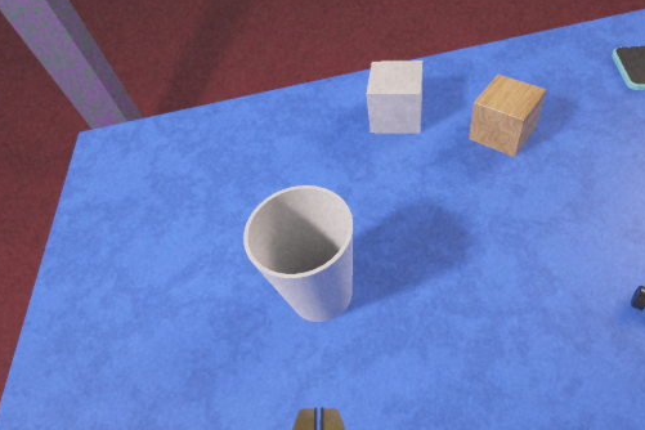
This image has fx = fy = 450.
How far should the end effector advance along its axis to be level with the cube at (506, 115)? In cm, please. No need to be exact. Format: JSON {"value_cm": 33}
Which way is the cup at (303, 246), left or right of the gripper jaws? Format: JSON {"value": "left"}
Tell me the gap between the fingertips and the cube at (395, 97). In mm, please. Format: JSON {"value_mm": 393}
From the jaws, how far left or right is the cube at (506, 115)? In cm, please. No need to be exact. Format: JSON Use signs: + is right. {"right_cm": 19}
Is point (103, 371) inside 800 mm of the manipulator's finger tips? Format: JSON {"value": true}
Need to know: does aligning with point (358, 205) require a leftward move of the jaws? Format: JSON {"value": false}
